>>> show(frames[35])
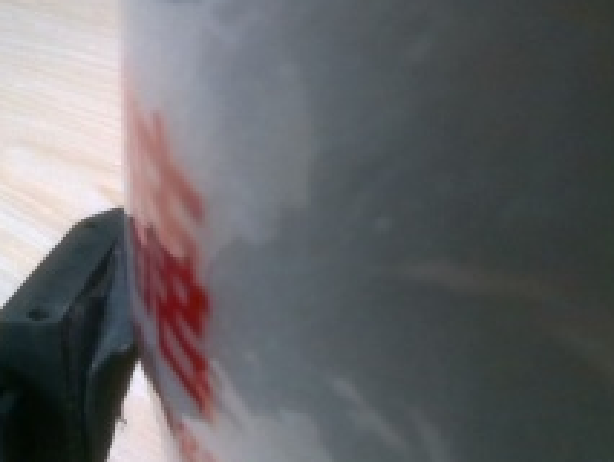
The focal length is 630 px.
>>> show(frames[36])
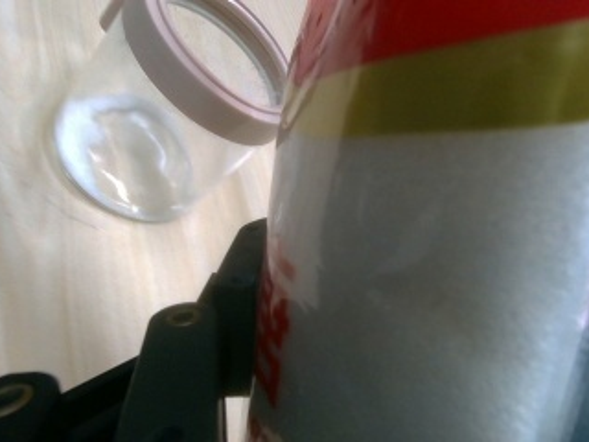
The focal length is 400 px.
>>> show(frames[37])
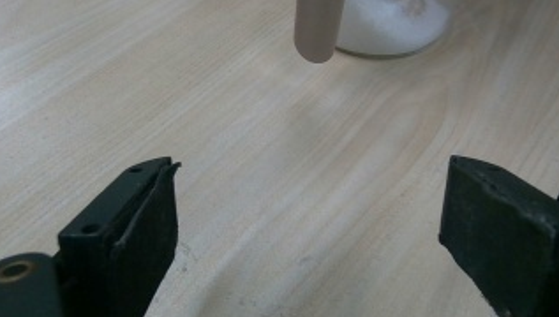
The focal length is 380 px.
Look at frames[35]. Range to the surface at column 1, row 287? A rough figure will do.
About 0.21 meters
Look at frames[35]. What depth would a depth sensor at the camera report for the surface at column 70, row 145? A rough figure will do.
About 0.29 meters
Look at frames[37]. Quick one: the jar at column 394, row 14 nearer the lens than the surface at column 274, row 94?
No
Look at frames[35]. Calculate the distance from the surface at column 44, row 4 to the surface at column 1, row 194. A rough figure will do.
About 0.30 meters
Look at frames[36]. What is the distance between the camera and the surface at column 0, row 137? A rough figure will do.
About 0.18 meters
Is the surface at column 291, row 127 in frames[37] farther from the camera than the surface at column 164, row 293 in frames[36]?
No
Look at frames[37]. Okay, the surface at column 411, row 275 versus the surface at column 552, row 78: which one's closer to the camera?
The surface at column 411, row 275
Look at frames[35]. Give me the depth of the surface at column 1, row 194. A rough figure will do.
About 0.25 meters
